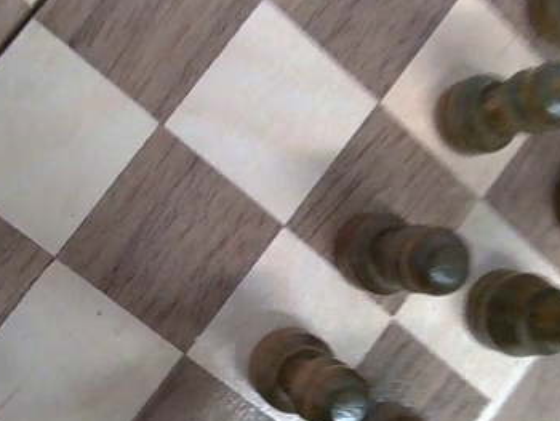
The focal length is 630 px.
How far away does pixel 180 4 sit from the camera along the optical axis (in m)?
0.114

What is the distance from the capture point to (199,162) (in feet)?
0.378

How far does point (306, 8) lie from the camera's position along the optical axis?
0.122 meters

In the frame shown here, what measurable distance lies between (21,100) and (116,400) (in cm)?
5.6

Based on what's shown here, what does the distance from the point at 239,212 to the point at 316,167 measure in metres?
0.017

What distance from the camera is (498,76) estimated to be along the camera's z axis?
13.5 centimetres

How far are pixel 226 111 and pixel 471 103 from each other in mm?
46

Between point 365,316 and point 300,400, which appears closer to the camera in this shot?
point 300,400

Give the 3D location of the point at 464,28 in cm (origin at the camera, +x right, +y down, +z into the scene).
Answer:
(3.6, -3.6, 13.2)

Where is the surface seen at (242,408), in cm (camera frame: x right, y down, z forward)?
(-0.7, 3.8, 11.8)

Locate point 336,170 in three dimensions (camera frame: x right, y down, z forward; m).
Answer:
(0.011, -0.007, 0.124)

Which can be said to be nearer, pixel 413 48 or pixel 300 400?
pixel 300 400

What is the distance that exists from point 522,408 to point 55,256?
0.336 feet

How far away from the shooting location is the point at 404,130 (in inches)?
5.05

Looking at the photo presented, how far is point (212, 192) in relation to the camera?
11.6cm

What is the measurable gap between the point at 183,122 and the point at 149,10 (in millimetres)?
20

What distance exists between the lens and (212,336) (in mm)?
116

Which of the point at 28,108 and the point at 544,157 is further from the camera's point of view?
the point at 544,157

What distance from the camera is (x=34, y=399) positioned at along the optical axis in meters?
0.105

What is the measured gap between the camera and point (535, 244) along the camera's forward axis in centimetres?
13.8

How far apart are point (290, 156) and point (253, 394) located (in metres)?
0.046
